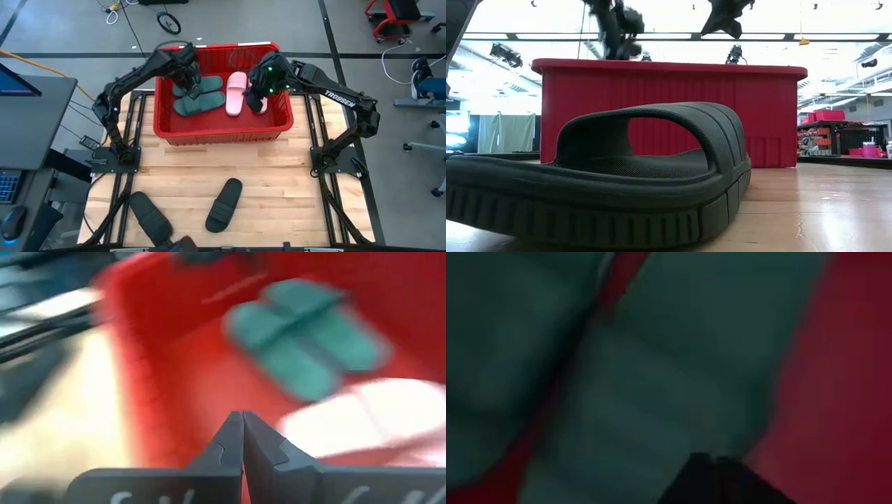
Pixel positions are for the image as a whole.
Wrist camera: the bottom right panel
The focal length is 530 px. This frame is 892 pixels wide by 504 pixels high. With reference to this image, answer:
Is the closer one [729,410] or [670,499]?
[670,499]

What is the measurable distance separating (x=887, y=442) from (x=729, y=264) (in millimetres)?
132

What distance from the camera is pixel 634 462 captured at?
235 mm

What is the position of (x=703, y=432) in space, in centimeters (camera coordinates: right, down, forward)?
(1.5, 2.5, 23.8)

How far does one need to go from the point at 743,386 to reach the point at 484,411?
120 mm

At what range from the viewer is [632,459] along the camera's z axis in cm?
23.5

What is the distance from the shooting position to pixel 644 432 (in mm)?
232

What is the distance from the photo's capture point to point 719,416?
0.243 m

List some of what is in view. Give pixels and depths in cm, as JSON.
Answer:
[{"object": "green slides", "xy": [663, 372], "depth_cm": 24.1}]

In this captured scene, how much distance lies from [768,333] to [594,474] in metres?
0.108

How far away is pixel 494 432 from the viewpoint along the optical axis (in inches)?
9.48

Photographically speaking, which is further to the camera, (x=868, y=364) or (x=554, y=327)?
(x=868, y=364)

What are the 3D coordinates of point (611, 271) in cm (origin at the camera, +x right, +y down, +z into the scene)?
(-2.9, -5.4, 26.9)

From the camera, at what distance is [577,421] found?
238 mm

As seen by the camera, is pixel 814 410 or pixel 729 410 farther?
pixel 814 410

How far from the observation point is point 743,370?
0.845 feet

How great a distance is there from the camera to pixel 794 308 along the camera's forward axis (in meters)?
0.263

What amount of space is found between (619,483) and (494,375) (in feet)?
0.240
